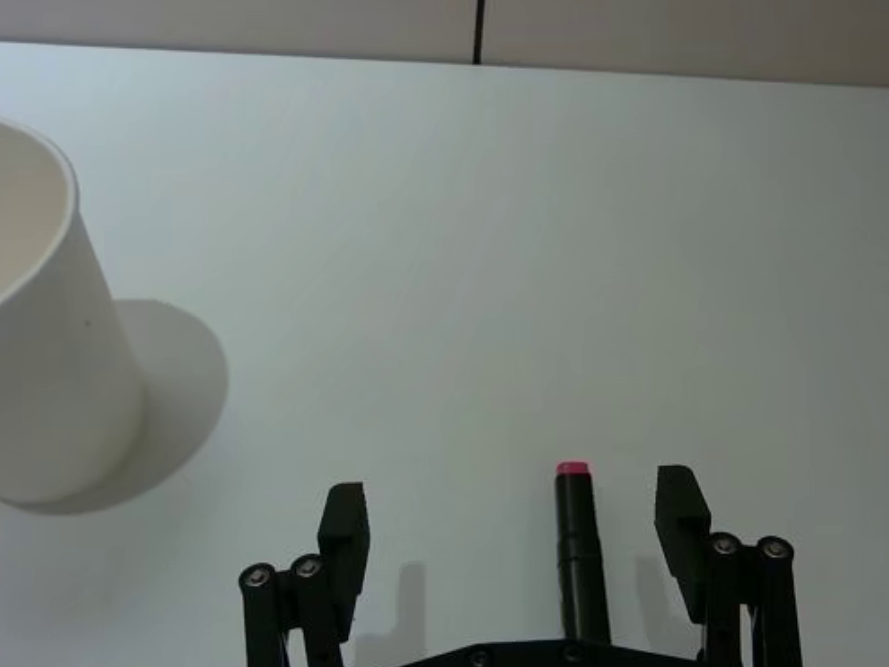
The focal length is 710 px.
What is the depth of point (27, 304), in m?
0.184
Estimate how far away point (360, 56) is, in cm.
42.1
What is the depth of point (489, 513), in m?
0.276
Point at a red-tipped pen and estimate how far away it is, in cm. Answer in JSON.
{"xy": [579, 551], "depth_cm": 25.2}
